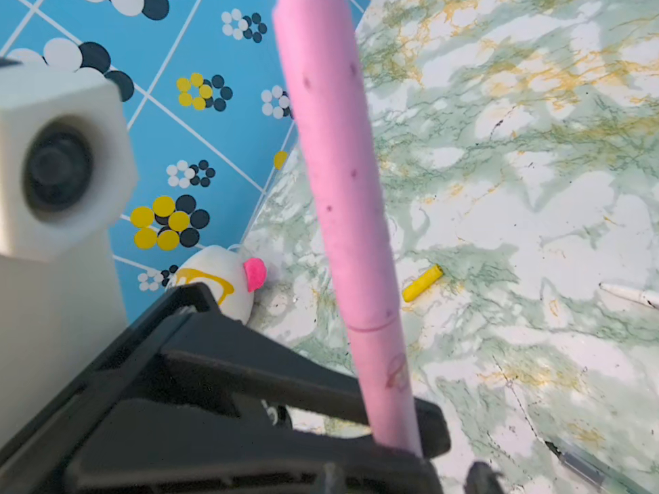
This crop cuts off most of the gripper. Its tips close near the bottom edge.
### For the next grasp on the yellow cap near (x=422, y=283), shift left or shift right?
The yellow cap near (x=422, y=283)? right.

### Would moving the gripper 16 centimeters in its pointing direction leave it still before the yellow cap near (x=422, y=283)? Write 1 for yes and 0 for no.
1

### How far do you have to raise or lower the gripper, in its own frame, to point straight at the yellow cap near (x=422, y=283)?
The gripper should go 12.9 centimeters down.

